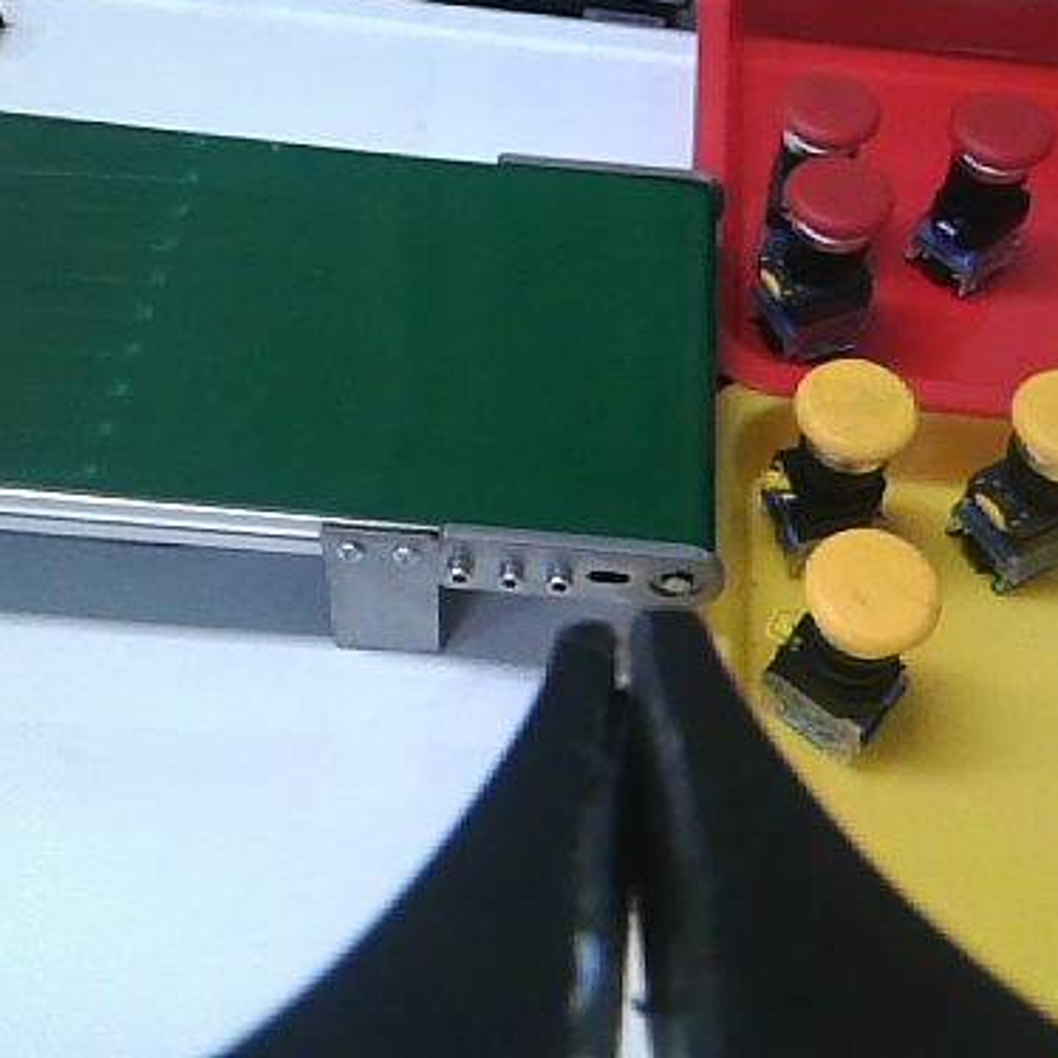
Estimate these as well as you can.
- estimated width of the yellow button at (x=872, y=584) (cm): 3.6
